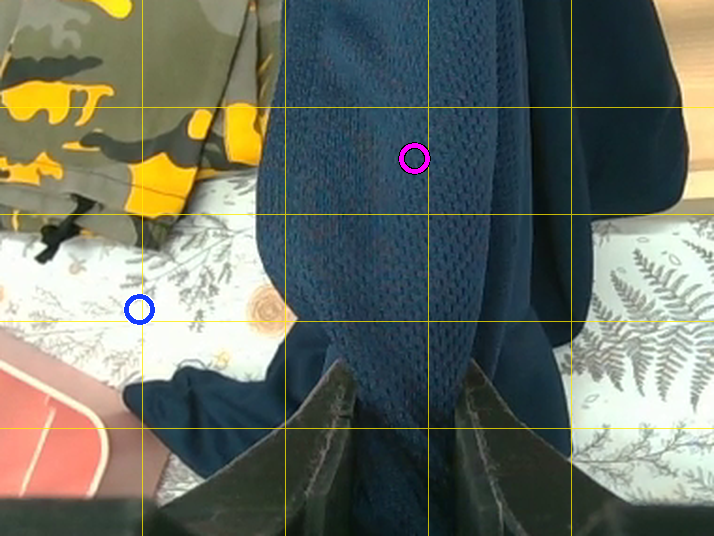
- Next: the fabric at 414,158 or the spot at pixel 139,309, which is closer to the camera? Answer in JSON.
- {"result": "fabric at 414,158"}
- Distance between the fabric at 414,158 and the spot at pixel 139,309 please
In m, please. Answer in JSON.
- {"result_m": 0.484}
